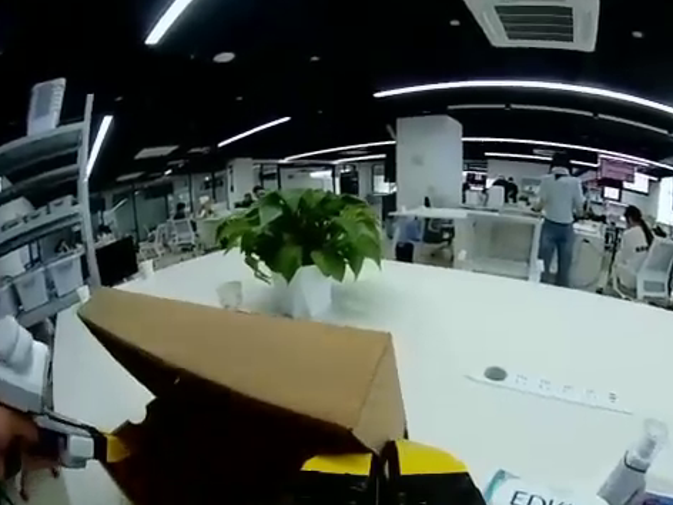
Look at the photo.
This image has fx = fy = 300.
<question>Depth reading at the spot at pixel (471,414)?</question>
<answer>0.33 m</answer>
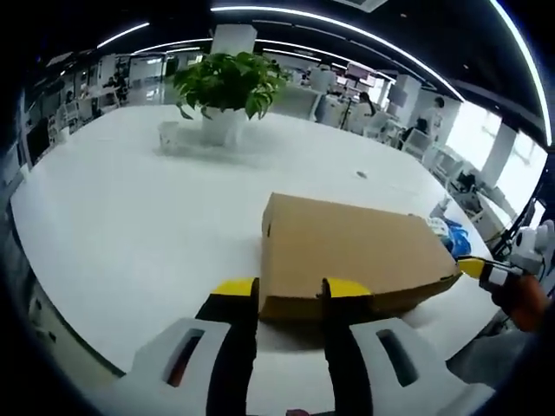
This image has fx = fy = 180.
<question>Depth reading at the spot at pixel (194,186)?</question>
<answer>0.37 m</answer>
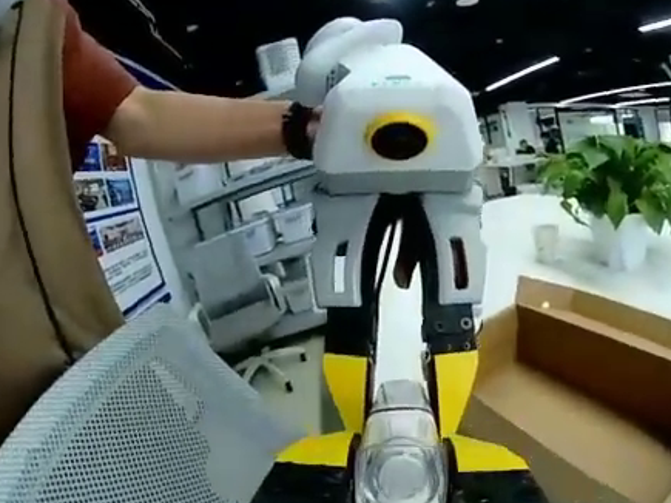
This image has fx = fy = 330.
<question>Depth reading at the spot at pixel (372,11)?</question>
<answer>2.78 m</answer>
